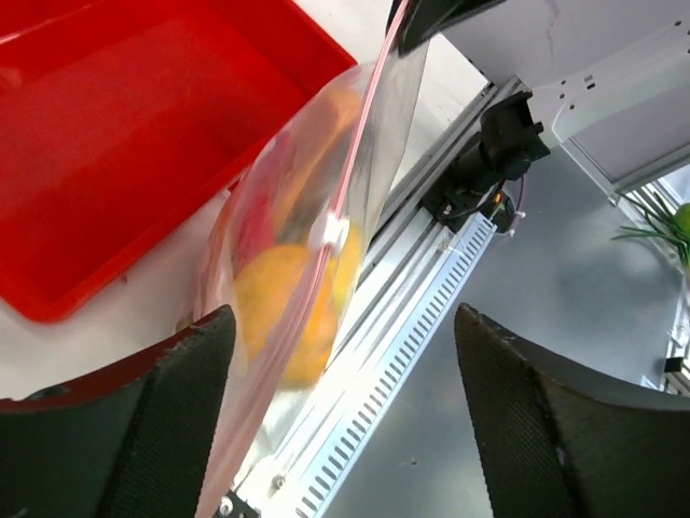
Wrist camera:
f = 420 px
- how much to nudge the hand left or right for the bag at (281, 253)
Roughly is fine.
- 3 centimetres to the left.
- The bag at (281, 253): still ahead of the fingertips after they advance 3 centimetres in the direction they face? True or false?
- True.
